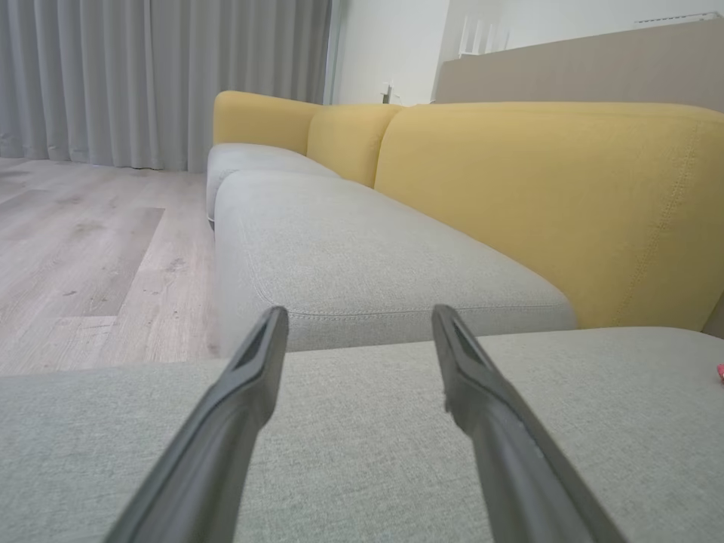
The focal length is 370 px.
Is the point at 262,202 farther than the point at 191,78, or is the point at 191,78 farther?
the point at 191,78

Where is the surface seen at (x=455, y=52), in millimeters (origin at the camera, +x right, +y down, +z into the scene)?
(422, -992, 1695)

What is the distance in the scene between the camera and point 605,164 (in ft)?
2.142

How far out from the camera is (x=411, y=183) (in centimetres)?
128.1

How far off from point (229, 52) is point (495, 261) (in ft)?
10.423

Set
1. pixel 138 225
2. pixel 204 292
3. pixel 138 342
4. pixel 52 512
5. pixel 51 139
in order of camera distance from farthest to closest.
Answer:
pixel 51 139
pixel 138 225
pixel 204 292
pixel 138 342
pixel 52 512

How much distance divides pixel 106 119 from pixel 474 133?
3029 millimetres

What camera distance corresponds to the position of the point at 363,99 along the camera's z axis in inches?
98.55

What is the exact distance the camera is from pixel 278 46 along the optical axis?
310.4 cm

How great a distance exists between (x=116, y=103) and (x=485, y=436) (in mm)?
3579

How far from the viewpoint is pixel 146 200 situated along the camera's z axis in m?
2.060

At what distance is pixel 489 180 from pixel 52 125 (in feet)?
10.907

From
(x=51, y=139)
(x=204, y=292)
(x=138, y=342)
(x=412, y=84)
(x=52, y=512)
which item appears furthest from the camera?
(x=51, y=139)

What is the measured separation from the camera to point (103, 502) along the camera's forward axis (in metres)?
0.149

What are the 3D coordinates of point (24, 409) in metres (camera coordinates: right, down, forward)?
(-0.194, 0.079, 0.197)

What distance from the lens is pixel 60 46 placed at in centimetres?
257.5

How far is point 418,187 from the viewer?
1231mm

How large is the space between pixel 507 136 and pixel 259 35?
2.926m

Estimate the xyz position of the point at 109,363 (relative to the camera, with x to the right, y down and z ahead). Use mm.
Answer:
(-551, 201, 774)

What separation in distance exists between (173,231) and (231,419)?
178.3cm

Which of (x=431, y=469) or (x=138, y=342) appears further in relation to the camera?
(x=138, y=342)

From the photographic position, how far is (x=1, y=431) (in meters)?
0.179
